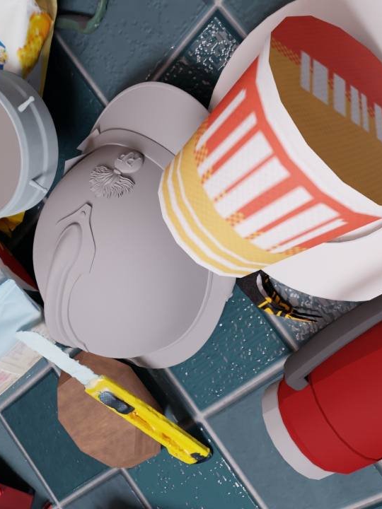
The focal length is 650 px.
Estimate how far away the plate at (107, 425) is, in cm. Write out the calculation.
Edges: (109, 357), (109, 467)
Physical size parallel to the image plane ~ 10.9 cm
Size in pixels = 467 - 357 = 110 px
Depth = focal length * physical size / size in pixels = 650 * 10.9 / 110 = 64.4 cm
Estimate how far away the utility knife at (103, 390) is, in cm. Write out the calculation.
Edges: (24, 331), (203, 461)
Physical size parallel to the image plane ~ 19.2 cm
Size in pixels = sqrt((203 - 24)**2 + (461 - 331)**2) = 221 px
Depth = focal length * physical size / size in pixels = 650 * 19.2 / 221 = 56.5 cm
